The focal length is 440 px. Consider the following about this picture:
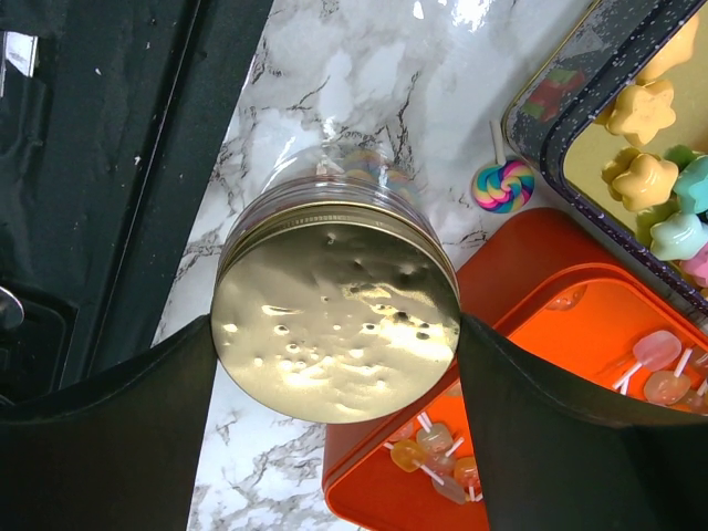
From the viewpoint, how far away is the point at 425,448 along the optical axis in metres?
0.275

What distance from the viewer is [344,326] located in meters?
0.139

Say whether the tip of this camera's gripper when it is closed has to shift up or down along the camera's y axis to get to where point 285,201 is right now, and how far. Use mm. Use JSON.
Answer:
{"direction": "up", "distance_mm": 40}

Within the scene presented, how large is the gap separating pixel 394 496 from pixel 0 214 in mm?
258

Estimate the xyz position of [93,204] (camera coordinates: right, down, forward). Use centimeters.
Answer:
(-12.5, -3.0, 20.4)

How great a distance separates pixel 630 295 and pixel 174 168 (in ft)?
0.758

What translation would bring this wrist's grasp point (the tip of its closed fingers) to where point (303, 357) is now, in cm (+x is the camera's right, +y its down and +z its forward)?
(-1.2, 1.0, -0.5)

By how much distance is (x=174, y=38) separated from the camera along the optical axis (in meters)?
0.169

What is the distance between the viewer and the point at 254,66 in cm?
17.2

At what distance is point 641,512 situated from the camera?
0.190 ft

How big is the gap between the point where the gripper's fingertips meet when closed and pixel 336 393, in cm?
2.4

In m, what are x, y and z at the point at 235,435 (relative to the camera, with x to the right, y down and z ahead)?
(-0.080, 0.110, 0.284)

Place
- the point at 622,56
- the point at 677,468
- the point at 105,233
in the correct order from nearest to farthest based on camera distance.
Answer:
the point at 677,468 → the point at 622,56 → the point at 105,233

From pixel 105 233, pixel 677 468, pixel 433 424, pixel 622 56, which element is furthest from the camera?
pixel 433 424

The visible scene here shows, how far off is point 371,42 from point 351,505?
226 millimetres

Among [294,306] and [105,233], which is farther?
[105,233]

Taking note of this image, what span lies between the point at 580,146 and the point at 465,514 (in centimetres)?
24.1

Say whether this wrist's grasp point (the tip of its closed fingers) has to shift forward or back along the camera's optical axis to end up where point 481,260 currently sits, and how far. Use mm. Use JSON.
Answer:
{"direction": "forward", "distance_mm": 55}

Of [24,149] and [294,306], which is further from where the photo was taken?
[24,149]

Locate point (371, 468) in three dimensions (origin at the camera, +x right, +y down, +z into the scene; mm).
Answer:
(9, 122, 263)

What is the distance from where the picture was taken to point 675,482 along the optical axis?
5.2cm

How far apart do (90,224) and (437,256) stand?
0.565 ft

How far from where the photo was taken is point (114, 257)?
220mm

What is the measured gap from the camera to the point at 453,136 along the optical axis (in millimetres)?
185

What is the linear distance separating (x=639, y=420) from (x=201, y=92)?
0.604 ft

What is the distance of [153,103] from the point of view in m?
0.181
